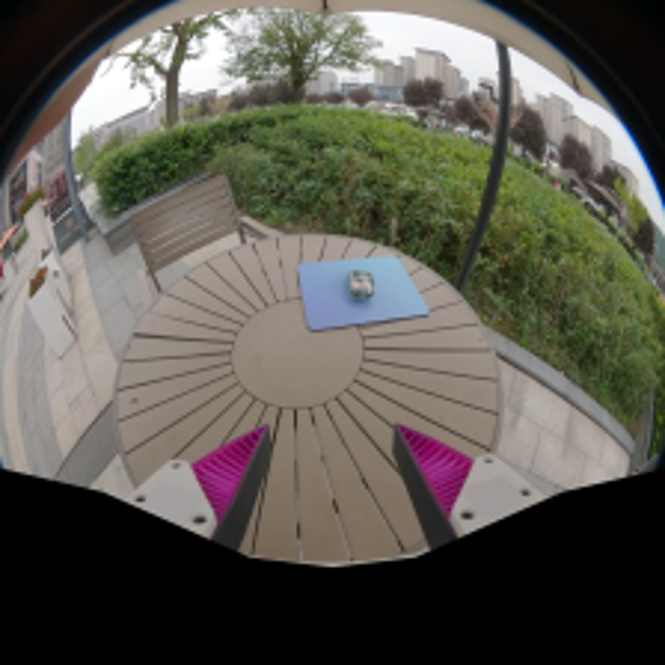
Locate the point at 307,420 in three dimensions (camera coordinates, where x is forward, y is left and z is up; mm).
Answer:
(385, 40, -137)

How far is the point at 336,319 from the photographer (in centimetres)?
51.4

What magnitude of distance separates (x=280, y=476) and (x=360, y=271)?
44.0 cm

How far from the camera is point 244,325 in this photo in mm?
504

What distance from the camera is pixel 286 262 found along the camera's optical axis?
63.8cm

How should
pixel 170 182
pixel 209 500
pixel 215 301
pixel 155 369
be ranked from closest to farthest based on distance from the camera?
pixel 209 500, pixel 155 369, pixel 215 301, pixel 170 182

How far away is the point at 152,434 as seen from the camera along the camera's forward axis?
339mm

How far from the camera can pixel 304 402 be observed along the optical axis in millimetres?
404

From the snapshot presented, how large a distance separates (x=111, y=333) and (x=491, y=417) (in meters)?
2.212

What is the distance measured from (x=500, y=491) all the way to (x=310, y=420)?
34.0cm

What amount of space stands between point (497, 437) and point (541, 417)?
1.316 metres

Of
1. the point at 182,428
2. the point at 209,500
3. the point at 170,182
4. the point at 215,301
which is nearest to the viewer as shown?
the point at 209,500

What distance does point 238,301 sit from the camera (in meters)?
0.545

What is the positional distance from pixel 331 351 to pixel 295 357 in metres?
0.065

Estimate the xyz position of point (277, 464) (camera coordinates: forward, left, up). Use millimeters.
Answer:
(337, 81, -194)

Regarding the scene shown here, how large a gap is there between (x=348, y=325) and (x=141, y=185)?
10.948 feet

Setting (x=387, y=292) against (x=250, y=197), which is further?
(x=250, y=197)

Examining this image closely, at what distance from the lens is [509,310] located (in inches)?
55.55

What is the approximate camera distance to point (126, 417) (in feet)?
1.148

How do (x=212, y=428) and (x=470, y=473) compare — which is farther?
(x=212, y=428)

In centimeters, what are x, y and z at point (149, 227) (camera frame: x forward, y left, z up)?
(81.4, 76.5, 43.7)

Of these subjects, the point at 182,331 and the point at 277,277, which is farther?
the point at 277,277

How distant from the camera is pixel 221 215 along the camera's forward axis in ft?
3.268
